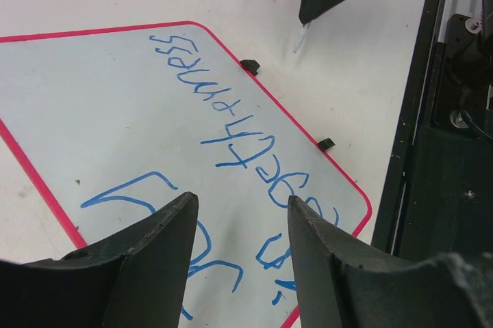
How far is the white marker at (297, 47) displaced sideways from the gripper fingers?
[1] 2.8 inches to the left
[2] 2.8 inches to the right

2

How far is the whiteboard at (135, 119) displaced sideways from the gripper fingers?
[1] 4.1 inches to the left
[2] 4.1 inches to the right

1

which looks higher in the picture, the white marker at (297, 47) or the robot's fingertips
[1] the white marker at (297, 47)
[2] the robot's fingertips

1

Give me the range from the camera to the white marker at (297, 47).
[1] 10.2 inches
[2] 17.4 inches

2

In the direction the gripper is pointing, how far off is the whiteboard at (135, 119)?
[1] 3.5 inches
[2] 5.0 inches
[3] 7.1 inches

2

